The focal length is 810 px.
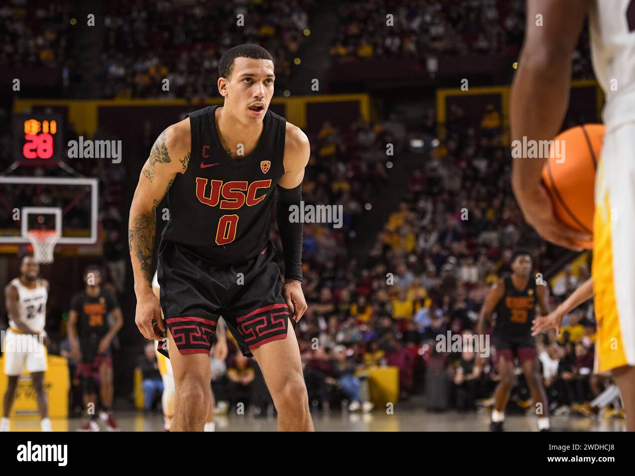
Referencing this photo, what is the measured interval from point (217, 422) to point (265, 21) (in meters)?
12.5

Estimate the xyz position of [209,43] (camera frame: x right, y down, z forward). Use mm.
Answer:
(-2587, -4677, 19385)

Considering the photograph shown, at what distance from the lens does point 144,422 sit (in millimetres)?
10019

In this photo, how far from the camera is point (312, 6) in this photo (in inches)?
804

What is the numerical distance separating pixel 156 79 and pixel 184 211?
15.3 m

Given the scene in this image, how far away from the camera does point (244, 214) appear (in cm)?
395

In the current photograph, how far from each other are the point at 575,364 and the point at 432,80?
1035 cm

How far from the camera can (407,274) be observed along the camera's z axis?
13.3m

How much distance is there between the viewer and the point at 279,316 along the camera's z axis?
382cm

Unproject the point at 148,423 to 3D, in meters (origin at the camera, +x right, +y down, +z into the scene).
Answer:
(-2.05, 2.26, 9.78)

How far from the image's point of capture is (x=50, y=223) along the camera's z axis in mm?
12702

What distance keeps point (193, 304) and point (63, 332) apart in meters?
11.6

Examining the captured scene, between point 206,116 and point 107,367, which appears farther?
point 107,367

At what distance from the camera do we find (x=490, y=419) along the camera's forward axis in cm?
966

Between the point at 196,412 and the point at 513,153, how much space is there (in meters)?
1.82

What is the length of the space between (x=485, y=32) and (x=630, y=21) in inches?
695

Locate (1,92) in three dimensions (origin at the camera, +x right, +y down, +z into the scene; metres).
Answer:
(-7.37, -3.40, 18.80)

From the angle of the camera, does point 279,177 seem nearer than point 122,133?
Yes

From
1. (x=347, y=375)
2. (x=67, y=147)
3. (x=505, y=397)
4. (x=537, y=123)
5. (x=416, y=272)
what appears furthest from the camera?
(x=67, y=147)

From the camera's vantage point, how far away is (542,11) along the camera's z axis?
64.4 inches

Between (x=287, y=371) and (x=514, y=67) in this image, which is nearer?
(x=287, y=371)

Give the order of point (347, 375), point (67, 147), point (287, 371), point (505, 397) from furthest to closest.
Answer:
point (67, 147)
point (347, 375)
point (505, 397)
point (287, 371)

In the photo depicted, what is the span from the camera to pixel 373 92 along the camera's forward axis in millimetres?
19269
